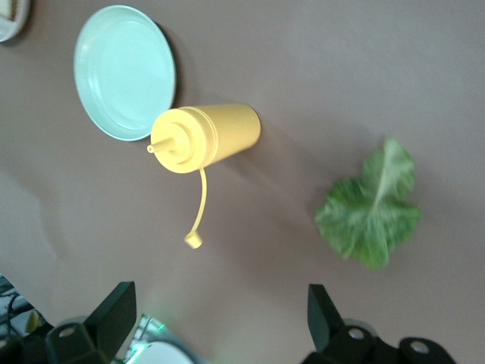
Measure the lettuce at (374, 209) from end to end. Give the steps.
Real size: about 14.1 cm
Opposite edges: (335, 249), (413, 172)
Apparent size = sqrt((413 - 335)^2 + (249 - 172)^2) = 110 px
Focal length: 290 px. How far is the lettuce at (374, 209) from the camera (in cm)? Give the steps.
Distance from the camera = focal length * real size / apparent size = 290 * 14.1 / 110 = 37.2 cm
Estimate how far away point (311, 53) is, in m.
0.364
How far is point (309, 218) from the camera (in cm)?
42.1
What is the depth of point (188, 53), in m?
0.428
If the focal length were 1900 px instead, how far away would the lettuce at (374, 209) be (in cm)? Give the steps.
Distance from the camera = focal length * real size / apparent size = 1900 * 14.1 / 110 = 243.5 cm
